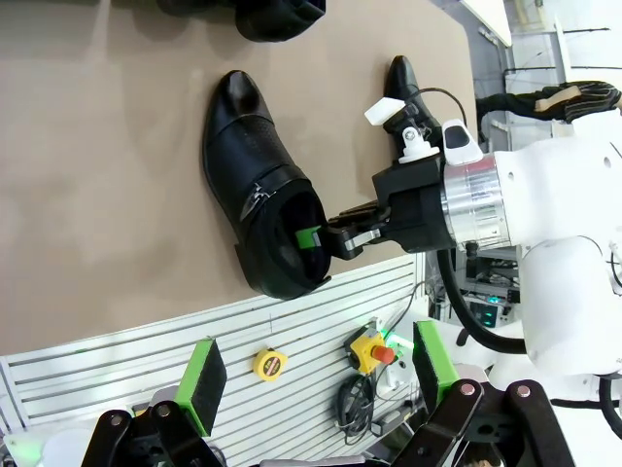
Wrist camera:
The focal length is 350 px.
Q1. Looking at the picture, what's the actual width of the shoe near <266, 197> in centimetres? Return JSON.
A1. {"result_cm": 10.0}

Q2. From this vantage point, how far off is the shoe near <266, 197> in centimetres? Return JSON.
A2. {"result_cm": 35.7}

